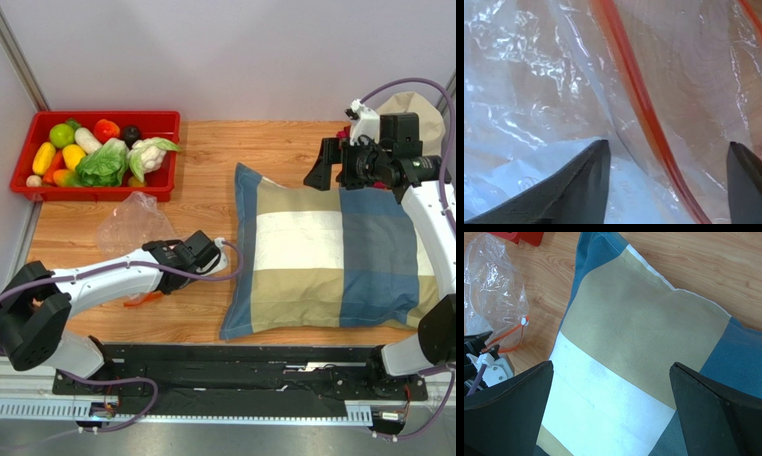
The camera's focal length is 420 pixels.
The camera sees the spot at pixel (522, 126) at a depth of 18.6 centimeters.
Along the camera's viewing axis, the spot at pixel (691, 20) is 16.0 centimeters out.
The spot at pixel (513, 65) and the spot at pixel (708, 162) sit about 9.5 centimeters from each other.
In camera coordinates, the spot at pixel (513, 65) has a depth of 18.5 centimeters.
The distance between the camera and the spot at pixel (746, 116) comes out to 17.4 centimeters.
